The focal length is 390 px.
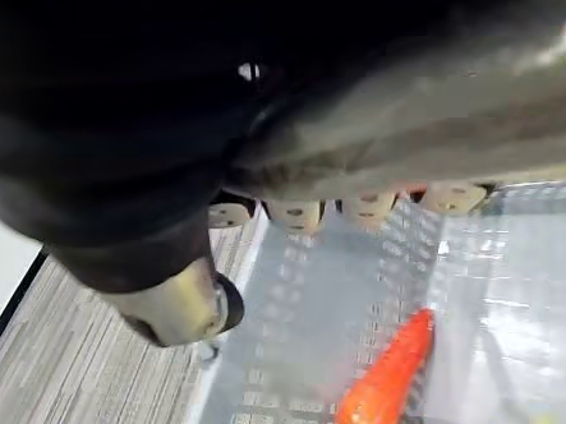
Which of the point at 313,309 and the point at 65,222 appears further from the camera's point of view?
the point at 313,309

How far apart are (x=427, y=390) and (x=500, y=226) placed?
0.154 m

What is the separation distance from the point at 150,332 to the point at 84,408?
971 mm

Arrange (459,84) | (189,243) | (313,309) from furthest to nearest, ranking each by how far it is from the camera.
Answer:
1. (313,309)
2. (189,243)
3. (459,84)

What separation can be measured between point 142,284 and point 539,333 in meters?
0.302

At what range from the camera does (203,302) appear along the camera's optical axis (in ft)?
0.304

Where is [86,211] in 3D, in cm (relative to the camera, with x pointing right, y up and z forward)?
(-3.1, 0.0, 6.2)

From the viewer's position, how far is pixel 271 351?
0.228 metres

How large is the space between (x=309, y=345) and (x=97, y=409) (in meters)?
0.816

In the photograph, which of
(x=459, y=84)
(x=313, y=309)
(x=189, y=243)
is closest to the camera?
(x=459, y=84)

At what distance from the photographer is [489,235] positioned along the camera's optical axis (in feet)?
1.092

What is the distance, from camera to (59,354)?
1017mm

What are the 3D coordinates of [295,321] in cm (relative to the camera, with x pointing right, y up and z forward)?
(0.8, -7.0, 24.2)

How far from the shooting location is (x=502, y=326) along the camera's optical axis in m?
0.290

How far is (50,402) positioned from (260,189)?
111.5cm

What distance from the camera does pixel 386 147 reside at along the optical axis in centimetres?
6.5

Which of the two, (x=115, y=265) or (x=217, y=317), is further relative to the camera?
(x=217, y=317)

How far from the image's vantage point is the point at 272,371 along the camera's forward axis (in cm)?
22.7

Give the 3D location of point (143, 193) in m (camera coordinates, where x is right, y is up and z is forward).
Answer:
(-0.023, 0.003, 0.065)

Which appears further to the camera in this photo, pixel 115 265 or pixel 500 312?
pixel 500 312

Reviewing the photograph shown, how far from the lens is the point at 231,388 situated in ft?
0.681

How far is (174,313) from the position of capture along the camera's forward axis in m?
0.089

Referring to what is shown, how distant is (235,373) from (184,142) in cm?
18.0
